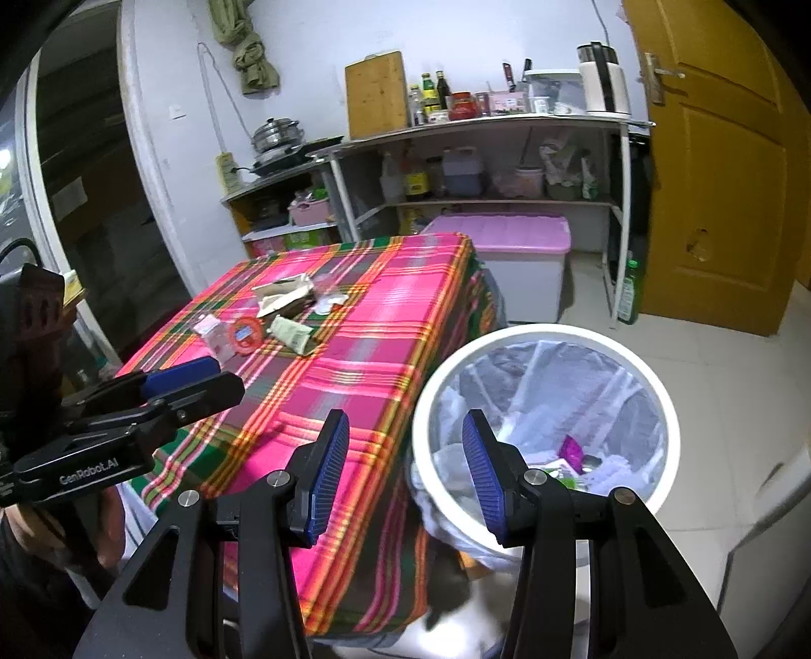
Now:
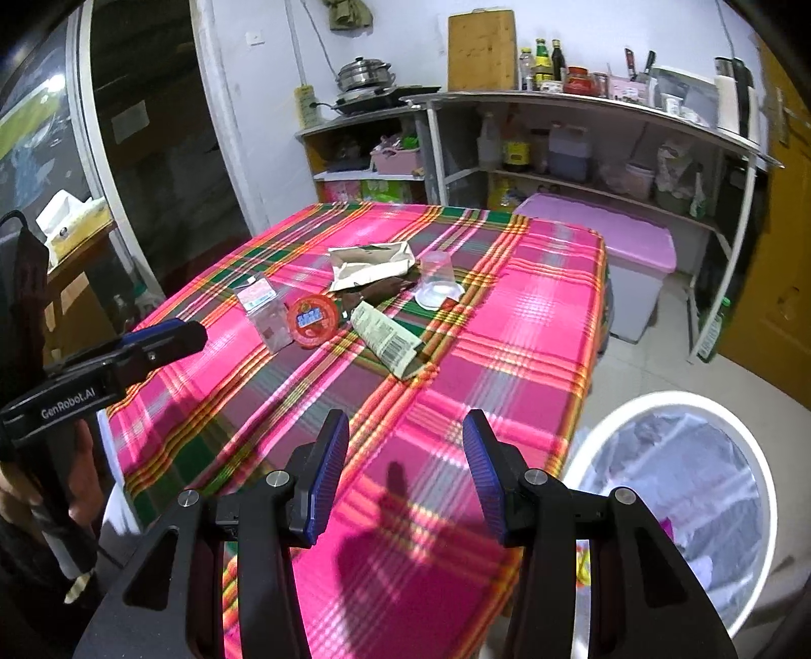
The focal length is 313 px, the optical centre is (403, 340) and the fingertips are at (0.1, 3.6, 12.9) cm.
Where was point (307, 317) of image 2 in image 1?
[242, 332]
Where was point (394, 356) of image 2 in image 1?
[297, 342]
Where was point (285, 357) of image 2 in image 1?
[231, 364]
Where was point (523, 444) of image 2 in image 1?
[381, 374]
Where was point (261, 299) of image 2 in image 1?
[210, 326]
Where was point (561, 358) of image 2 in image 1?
[411, 321]
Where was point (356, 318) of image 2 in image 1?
[274, 328]
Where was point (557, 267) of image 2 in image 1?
[419, 266]
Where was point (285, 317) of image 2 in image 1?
[227, 336]
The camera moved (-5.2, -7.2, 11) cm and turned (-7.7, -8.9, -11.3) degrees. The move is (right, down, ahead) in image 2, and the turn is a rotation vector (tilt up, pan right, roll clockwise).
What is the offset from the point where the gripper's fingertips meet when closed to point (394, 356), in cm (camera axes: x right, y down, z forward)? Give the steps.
Same point in image 1: (297, 342)
Lens distortion: small
Without the rotation = (297, 342) rotated by (7.7, 8.9, 11.3) degrees = (353, 285)
Shift in y = 285 - 356 = -71 px
Pixels from centre = 285 - 340 = -55 px
Depth = (focal length · move down - pixels from centre · move ahead) / shift = (313 · (-7.2) - (-55) · 11) / (-71) = (-2253.6 - (-605)) / (-71) = -1648.6 / (-71) = 23.2 cm
Right of the camera = (x - centre x) · depth / focal length = (394 - 403) · 23.2 / 313 = -0.7 cm
Down from the camera = (y - centre y) · depth / focal length = (356 - 340) · 23.2 / 313 = 1.2 cm
From the fingertips = (right, down, depth) - fingertips = (-0.7, 1.2, 23.2) - (0.1, 3.6, 12.9) = (-0.8, -2.4, 10.3) cm
Between the fingers? no
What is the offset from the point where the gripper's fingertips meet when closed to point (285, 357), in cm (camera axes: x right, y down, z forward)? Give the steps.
Same point in image 1: (231, 364)
Lens distortion: large, but it has little effect on this depth
Without the rotation = (231, 364) rotated by (7.7, 8.9, 11.3) degrees = (292, 294)
Shift in y = 294 - 357 = -63 px
Pixels from centre = 294 - 340 = -46 px
Depth = (focal length · move down - pixels from centre · move ahead) / shift = (313 · (-7.2) - (-46) · 11) / (-63) = (-2253.6 - (-506)) / (-63) = -1747.6 / (-63) = 27.7 cm
Right of the camera ≈ -11.0 cm
Down from the camera ≈ 1.6 cm
From the fingertips = (right, down, depth) - fingertips = (-11.0, 1.6, 27.7) - (0.1, 3.6, 12.9) = (-11.1, -2.0, 14.8) cm
Between the fingers? no
